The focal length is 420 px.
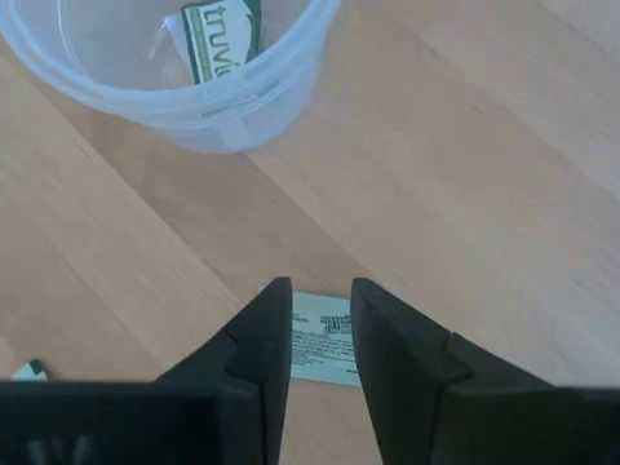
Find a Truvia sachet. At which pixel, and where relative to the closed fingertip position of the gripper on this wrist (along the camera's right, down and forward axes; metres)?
(217, 31), offset (-0.045, -0.112, 0.082)

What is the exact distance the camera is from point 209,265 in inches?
7.37

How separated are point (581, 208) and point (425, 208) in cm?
6.5

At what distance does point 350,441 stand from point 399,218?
9.7cm

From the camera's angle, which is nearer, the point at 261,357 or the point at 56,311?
the point at 261,357

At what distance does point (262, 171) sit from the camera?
0.19m

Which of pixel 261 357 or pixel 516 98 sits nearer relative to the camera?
pixel 261 357

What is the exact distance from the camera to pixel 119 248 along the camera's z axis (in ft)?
0.62

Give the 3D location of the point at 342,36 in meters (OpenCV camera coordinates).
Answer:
(0.015, -0.092, 0.198)

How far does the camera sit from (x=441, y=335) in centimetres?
7.5

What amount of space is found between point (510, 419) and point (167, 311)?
0.16 metres

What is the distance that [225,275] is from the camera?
0.19m

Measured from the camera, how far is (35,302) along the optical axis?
0.19 metres

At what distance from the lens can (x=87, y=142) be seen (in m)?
0.20

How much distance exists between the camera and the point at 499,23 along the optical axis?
0.20 m

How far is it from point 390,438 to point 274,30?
17.7 centimetres

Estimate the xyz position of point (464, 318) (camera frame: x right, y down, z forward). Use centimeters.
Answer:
(6.5, 3.6, 18.3)

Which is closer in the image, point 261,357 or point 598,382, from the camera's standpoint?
point 261,357
